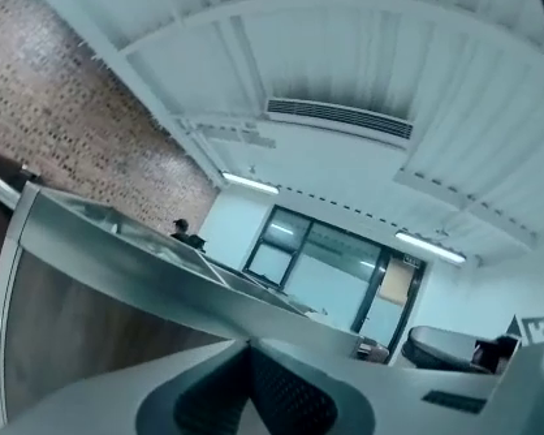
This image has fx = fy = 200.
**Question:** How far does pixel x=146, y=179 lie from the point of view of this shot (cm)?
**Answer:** Roughly 336.7cm.

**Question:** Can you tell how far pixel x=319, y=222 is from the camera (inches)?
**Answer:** Roughly 191.9in.

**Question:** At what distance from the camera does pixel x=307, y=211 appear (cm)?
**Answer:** Roughly 479.2cm.

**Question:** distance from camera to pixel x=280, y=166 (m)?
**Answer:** Roughly 3.895m.

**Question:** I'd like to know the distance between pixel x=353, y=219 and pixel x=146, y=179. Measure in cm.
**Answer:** Roughly 451.4cm.

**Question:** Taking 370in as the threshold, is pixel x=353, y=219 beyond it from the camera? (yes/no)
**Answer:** No.

